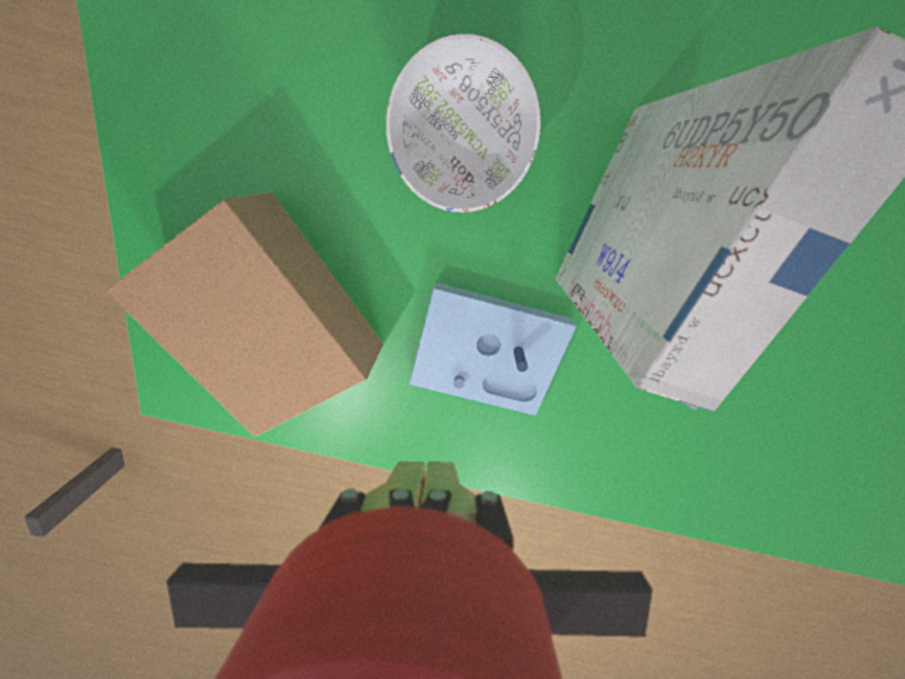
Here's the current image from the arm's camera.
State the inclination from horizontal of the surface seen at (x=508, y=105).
52°
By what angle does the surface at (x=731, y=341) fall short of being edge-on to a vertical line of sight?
90°
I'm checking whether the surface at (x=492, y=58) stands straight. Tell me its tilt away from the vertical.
23°
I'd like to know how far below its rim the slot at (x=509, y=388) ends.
0.5 centimetres
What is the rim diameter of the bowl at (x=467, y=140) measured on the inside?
8.9 centimetres
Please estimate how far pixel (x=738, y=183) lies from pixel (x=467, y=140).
17.0 centimetres
